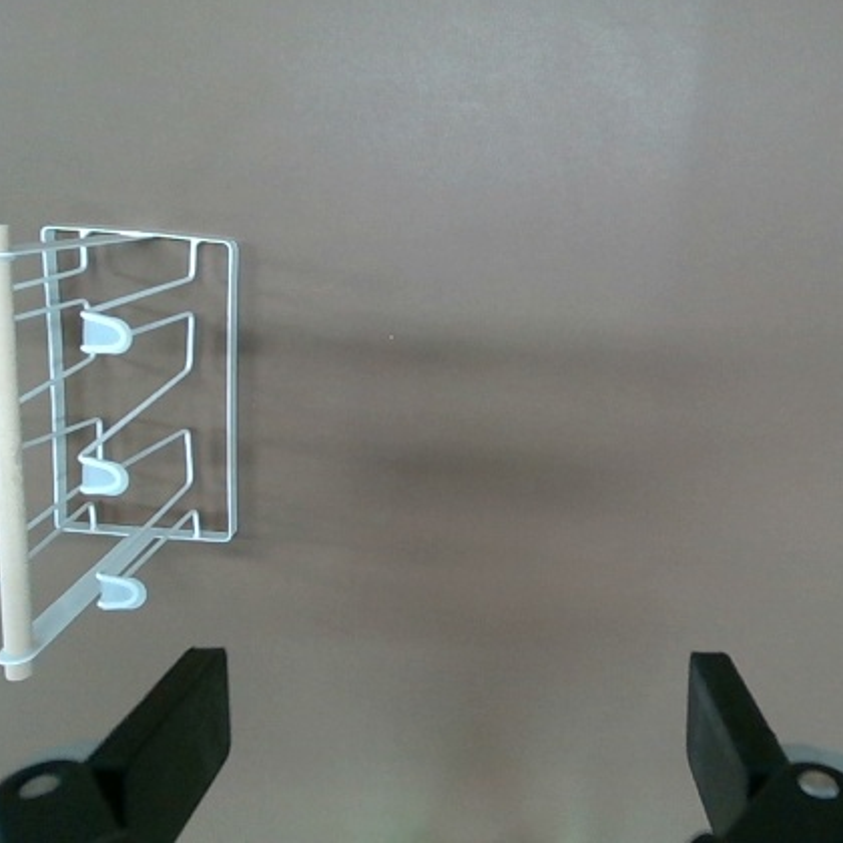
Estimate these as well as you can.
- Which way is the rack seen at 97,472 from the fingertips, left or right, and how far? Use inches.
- 8.4in left
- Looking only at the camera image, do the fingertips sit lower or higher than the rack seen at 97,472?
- lower
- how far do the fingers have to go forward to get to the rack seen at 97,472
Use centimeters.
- ~25.3cm
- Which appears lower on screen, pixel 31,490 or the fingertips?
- the fingertips
